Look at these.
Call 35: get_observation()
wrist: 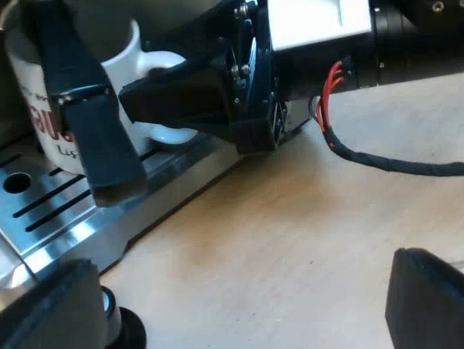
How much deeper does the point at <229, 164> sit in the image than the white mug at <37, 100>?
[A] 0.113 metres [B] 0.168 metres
[A] 0.113 metres
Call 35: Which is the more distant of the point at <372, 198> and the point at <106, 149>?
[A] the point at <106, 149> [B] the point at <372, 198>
[B] the point at <372, 198>
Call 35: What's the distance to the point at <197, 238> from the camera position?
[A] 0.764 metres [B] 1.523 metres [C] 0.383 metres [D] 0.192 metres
[C] 0.383 metres
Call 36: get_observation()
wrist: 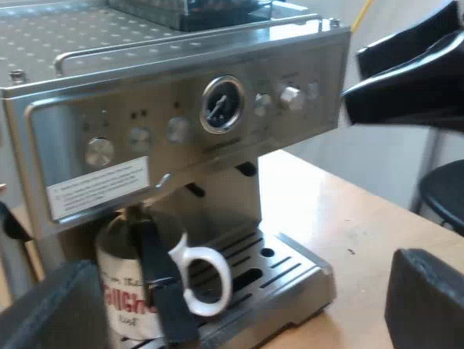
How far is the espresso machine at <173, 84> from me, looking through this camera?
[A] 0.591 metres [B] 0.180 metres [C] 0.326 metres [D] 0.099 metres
[C] 0.326 metres
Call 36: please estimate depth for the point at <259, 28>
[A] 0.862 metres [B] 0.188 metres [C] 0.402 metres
[C] 0.402 metres
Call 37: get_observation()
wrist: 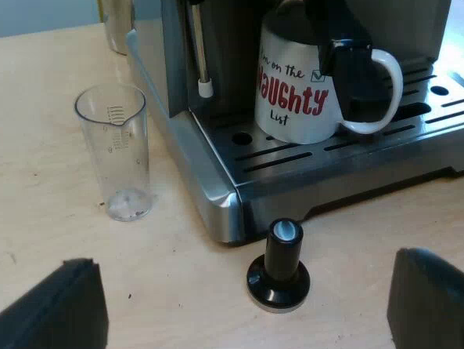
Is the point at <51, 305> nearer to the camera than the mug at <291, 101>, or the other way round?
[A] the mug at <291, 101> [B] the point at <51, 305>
[B] the point at <51, 305>
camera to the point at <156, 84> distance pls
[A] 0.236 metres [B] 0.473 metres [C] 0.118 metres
[B] 0.473 metres
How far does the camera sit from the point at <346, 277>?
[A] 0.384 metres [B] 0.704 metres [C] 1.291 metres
[A] 0.384 metres
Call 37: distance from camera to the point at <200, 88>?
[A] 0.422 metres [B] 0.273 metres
[A] 0.422 metres
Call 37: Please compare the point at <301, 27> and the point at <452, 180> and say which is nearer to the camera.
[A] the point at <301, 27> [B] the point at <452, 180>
[A] the point at <301, 27>
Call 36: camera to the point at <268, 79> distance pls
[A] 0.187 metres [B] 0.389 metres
[B] 0.389 metres
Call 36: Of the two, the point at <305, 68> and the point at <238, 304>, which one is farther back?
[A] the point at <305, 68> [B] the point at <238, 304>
[B] the point at <238, 304>
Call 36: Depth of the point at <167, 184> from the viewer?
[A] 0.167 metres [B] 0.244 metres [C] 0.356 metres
[C] 0.356 metres
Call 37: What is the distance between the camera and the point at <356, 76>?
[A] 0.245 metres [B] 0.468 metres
[A] 0.245 metres
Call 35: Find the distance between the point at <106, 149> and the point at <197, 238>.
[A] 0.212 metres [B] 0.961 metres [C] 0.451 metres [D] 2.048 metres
[A] 0.212 metres
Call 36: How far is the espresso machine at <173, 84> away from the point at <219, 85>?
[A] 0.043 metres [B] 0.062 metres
[A] 0.043 metres
